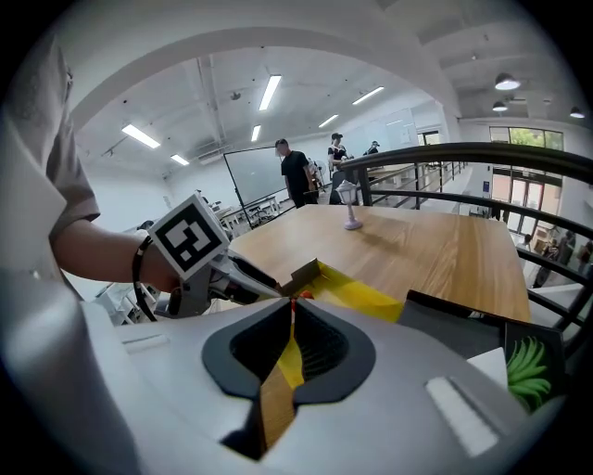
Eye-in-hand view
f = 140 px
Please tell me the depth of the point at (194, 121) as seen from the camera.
Looks like 107.7 inches.
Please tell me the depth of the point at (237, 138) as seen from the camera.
Looks like 187.3 inches.
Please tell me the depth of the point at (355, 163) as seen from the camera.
Looks like 35.3 inches.
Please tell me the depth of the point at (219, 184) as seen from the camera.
Looks like 209.3 inches.
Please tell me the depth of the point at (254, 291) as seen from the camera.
Looks like 7.3 inches.
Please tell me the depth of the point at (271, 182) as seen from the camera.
Looks like 103.2 inches.
